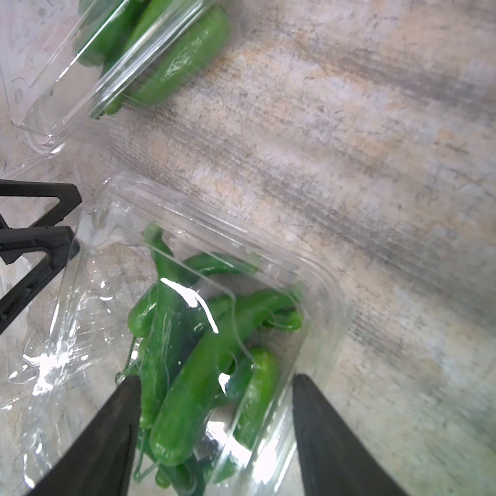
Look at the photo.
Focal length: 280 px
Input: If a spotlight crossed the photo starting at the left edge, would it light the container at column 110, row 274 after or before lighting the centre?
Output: before
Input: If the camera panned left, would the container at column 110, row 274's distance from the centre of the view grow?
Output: no
